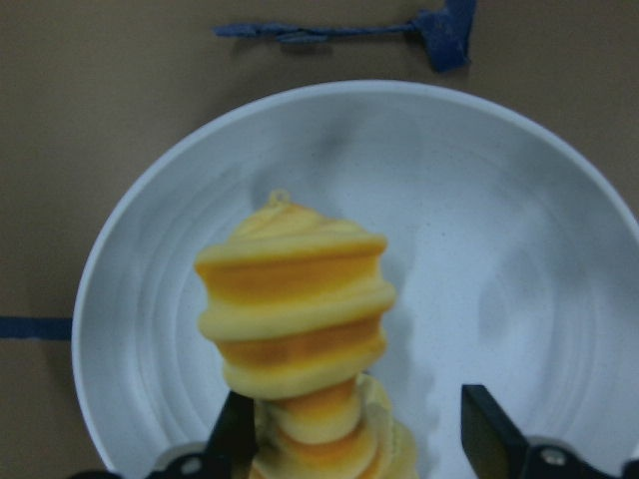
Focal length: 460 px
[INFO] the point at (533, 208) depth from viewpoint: 6 inches
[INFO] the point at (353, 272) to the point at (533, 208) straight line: 3 inches
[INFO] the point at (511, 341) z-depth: 7 inches
